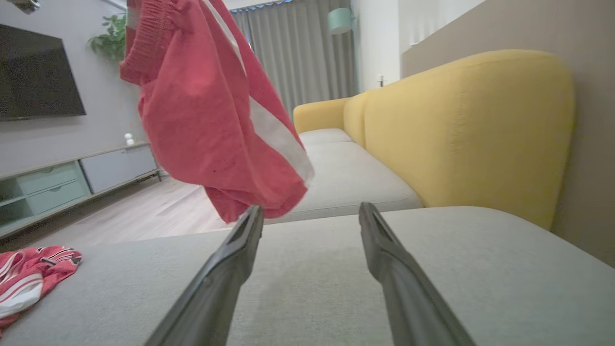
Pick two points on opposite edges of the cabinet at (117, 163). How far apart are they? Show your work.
Real size: about 31.4 cm
Edge pixels: (114, 151), (124, 182)
Size in the image = sqrt((124 - 114)^2 + (182 - 151)^2) = 33 px
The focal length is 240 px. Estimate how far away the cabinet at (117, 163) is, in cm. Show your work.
Depth = focal length * real size / size in the image = 240 * 31.4 / 33 = 228.4 cm
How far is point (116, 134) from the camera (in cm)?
271.5
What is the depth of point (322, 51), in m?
3.35
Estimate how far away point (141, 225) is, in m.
1.64
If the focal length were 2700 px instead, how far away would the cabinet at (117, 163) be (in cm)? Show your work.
Depth = focal length * real size / size in the image = 2700 * 31.4 / 33 = 2569.1 cm
